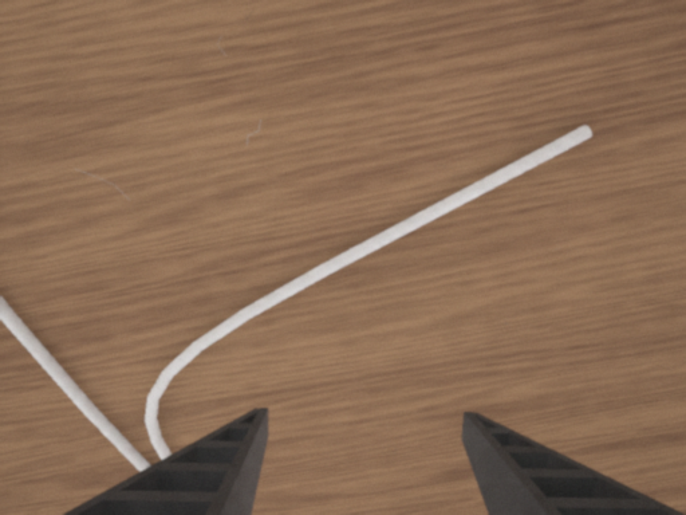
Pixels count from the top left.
1. Tell me the distance from the camera to point (626, 66). Round it.
15 cm
2. Find the real distance, not the image one, between point (320, 376) and point (39, 511). Round it.
18 cm
3. Work out how far point (87, 213) is from the camera's viewpoint. Round it.
17 cm
4. How do point (221, 337) and point (393, 471) compare, which is closer to the camera?
point (221, 337)
5. Which one is closer up, point (39, 511) or point (595, 305)?
point (595, 305)
